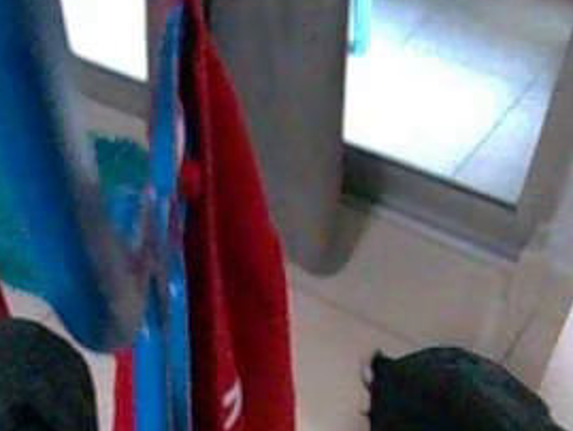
the spot at (x=273, y=52) depth - 946 mm.
farther from viewpoint the spot at (x=490, y=214) vs the spot at (x=465, y=404) - The spot at (x=490, y=214).
distance from the spot at (x=476, y=336) to the spot at (x=397, y=410) - 1087 mm.
